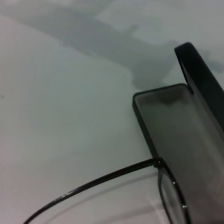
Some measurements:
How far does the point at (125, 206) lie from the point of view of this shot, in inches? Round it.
The camera is 10 in from the point at (125, 206).
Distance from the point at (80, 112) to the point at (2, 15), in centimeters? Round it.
About 19 cm, straight-line.
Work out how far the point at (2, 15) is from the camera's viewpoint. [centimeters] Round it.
Its depth is about 39 cm.
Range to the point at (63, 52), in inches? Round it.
14 in.
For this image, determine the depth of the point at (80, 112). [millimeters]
The depth is 303 mm.
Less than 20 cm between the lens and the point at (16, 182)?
Nope.
